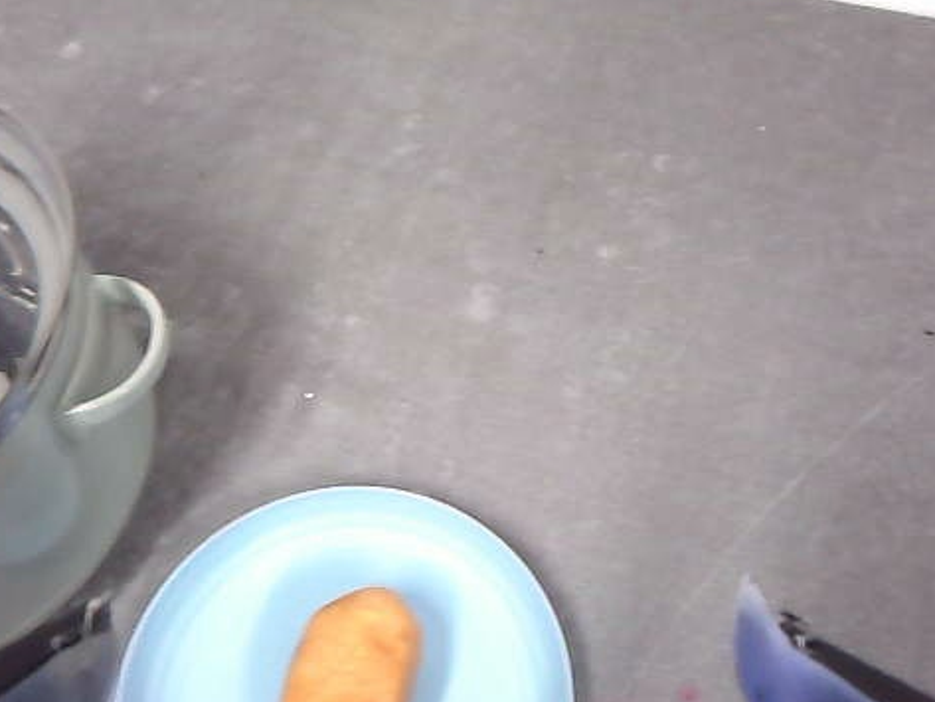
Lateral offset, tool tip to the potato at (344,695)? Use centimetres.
Left: 3.5 cm.
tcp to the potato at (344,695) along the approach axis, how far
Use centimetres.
Roughly 18.2 cm.
